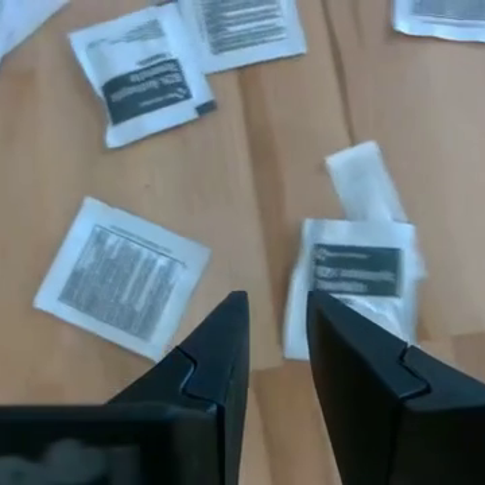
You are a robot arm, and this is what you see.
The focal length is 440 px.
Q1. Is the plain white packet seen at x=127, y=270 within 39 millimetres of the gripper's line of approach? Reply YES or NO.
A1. NO.

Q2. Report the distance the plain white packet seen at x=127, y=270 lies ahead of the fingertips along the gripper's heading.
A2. Around 68 millimetres.

